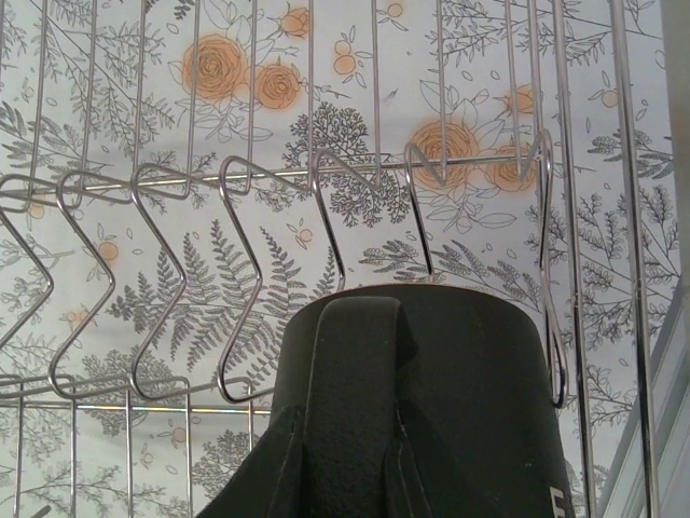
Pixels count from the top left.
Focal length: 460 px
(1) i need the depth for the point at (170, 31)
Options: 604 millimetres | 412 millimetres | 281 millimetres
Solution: 281 millimetres
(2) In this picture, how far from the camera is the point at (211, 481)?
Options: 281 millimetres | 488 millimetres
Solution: 281 millimetres
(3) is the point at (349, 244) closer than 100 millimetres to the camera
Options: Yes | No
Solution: No
